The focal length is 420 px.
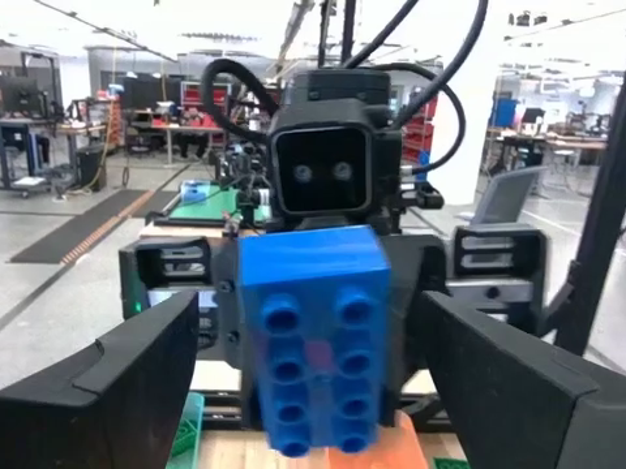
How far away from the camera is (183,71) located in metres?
6.041

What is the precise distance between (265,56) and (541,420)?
246.51 inches

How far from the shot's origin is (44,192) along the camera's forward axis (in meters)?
5.461

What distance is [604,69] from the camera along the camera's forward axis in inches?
224.46

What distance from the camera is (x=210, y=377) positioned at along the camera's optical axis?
773 millimetres

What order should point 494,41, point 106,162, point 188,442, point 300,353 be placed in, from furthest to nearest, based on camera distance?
point 106,162, point 494,41, point 188,442, point 300,353

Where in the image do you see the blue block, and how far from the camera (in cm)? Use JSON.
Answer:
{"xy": [312, 331], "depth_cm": 10.5}

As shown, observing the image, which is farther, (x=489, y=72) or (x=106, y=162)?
(x=106, y=162)

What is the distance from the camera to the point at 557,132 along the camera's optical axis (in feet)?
19.713

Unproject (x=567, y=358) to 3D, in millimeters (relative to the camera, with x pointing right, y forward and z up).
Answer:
(43, 75, -21)

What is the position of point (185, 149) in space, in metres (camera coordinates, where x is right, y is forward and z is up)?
(-2.022, 6.558, 1.351)

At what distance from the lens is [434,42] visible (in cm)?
506.2

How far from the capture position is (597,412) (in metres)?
0.059

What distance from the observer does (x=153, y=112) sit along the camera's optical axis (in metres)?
6.107

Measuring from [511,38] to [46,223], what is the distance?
20.554 ft

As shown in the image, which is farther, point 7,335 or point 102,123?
point 102,123

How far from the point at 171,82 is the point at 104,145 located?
133.2 centimetres

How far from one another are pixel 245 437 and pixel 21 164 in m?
6.601
